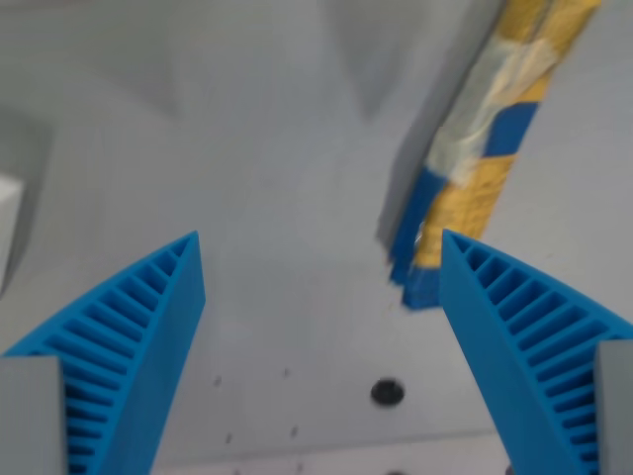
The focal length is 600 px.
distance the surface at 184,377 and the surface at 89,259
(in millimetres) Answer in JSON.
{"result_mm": 78}

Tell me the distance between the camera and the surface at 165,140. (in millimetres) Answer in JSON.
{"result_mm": 269}

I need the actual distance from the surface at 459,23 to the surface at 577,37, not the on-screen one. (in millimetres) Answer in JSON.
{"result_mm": 48}

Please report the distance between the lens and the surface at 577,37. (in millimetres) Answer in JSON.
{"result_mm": 227}

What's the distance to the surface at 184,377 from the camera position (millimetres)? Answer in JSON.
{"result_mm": 315}

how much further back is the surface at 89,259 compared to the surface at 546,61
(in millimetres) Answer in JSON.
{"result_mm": 64}

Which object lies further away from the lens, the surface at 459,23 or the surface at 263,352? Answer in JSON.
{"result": "surface at 263,352"}

